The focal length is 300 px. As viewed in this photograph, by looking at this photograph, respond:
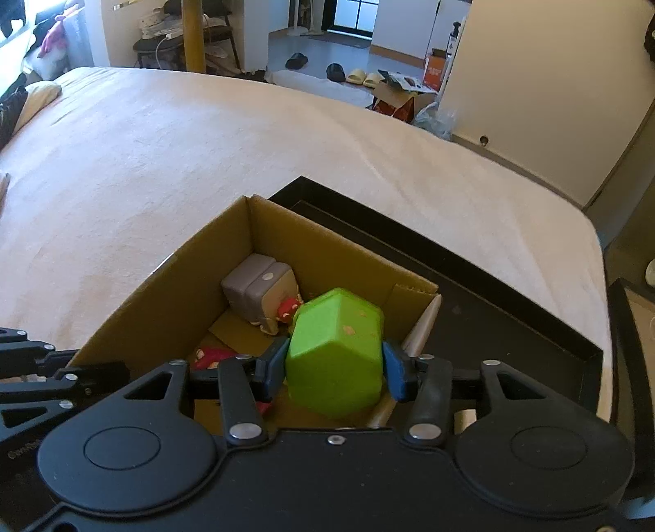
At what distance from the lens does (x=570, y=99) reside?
0.877 metres

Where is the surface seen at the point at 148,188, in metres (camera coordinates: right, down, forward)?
(-0.253, -0.112, 0.344)

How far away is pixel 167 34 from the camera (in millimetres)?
969

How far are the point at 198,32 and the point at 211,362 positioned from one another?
1127 millimetres

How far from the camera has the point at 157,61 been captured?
1046mm

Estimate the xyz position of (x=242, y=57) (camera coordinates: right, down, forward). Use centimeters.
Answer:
(-54.8, -123.7, 139.4)

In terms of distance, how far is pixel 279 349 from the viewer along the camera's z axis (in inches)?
4.49

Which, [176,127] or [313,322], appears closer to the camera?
[313,322]

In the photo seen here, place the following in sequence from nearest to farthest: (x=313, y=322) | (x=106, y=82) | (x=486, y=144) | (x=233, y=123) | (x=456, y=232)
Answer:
1. (x=313, y=322)
2. (x=456, y=232)
3. (x=233, y=123)
4. (x=106, y=82)
5. (x=486, y=144)

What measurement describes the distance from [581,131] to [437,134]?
0.720 m

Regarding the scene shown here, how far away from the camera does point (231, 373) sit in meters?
0.082

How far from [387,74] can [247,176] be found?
49.97 inches

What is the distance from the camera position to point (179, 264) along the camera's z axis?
17.8cm

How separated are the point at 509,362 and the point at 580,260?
237mm

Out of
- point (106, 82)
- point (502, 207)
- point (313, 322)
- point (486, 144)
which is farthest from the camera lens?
point (486, 144)

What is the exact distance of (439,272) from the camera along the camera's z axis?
0.318 m

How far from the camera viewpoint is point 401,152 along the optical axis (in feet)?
1.459

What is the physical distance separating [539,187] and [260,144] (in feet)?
1.590

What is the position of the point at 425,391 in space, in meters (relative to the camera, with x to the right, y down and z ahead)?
(0.023, 0.031, 0.073)

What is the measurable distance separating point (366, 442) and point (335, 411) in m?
0.076

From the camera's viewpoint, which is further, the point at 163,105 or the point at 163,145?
the point at 163,105

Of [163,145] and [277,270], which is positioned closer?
[277,270]

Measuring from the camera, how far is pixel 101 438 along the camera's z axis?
0.043 metres
